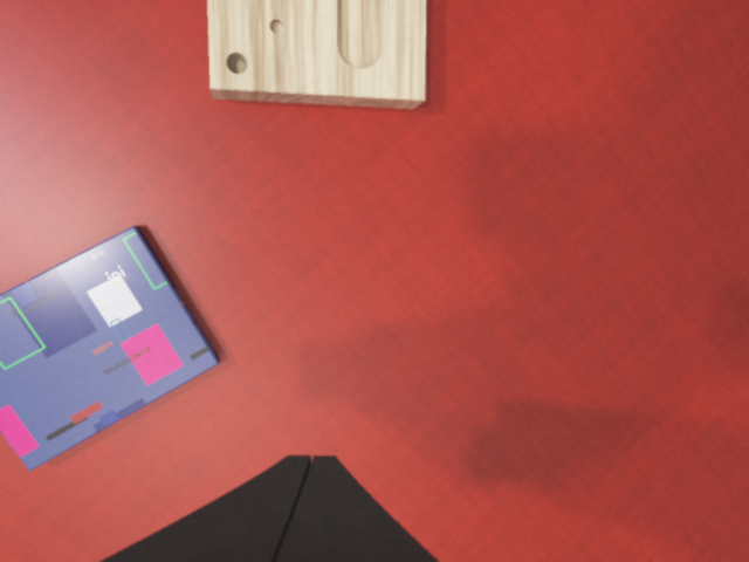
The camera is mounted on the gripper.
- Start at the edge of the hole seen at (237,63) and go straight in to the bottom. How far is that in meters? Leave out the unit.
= 0.010
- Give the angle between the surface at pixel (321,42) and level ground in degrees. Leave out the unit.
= 0
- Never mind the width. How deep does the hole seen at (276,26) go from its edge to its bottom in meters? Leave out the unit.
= 0.003
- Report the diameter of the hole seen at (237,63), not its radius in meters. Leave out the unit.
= 0.008
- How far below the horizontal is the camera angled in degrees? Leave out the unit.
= 75
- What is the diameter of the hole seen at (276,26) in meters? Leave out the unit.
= 0.005
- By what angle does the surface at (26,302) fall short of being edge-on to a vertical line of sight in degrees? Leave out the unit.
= 90
